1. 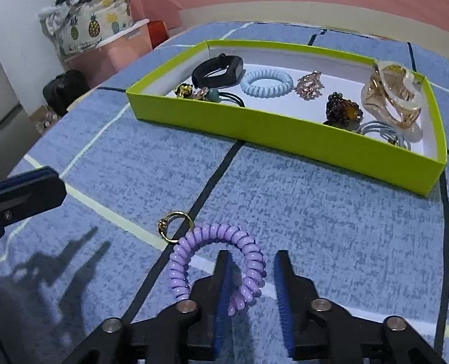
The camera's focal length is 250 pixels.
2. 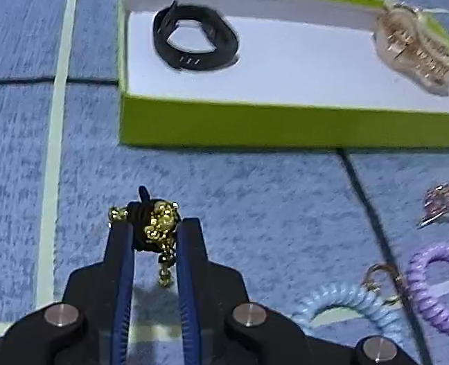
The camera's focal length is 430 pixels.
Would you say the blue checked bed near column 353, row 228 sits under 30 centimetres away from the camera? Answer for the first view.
Yes
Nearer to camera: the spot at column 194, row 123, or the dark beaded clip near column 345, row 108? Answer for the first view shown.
dark beaded clip near column 345, row 108
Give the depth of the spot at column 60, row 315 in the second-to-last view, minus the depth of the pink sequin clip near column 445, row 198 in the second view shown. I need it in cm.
-11.5
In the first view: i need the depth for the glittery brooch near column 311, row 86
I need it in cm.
22.0
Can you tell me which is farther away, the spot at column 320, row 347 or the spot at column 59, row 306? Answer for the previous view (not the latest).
spot at column 59, row 306
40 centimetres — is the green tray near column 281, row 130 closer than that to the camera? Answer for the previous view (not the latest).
Yes
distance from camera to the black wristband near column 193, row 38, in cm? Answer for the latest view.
29.4
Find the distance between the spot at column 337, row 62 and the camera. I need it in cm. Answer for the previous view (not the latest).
23.1
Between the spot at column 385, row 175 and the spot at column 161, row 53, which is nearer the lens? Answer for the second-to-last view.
spot at column 385, row 175
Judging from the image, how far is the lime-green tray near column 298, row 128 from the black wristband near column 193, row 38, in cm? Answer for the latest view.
11.9
